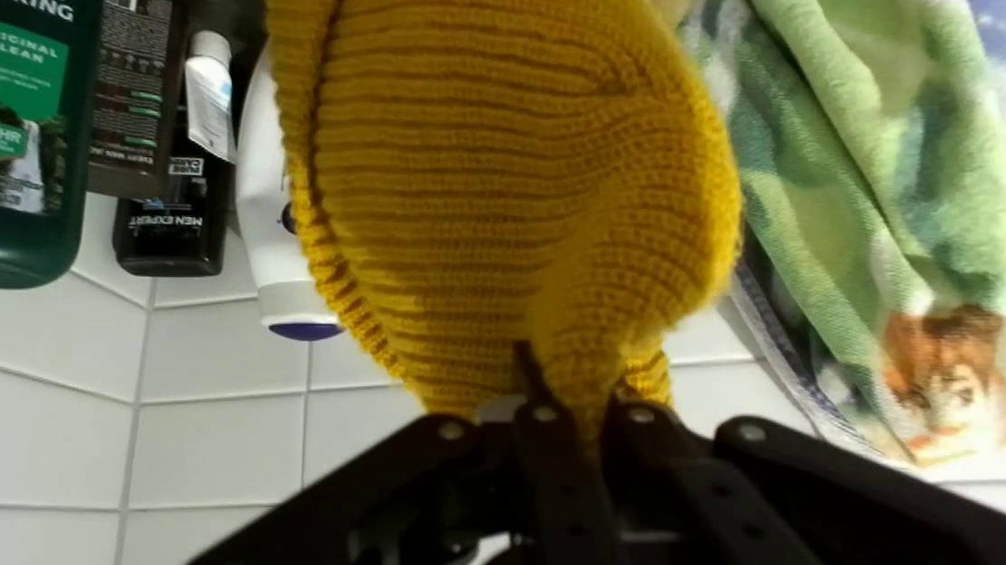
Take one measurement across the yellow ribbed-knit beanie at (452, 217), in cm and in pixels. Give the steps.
Real size ≈ 10.4 cm
Opposite edges: (295, 217), (739, 217)
Size in pixels = 739 - 295 = 444 px
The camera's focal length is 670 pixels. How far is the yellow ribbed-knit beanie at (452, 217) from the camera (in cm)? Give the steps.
Depth = focal length * real size / size in pixels = 670 * 10.4 / 444 = 15.7 cm
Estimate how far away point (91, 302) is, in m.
0.437
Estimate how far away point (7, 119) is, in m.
0.319
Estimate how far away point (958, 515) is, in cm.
9.8
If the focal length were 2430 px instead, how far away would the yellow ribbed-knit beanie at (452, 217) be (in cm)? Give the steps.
Depth = focal length * real size / size in pixels = 2430 * 10.4 / 444 = 56.9 cm
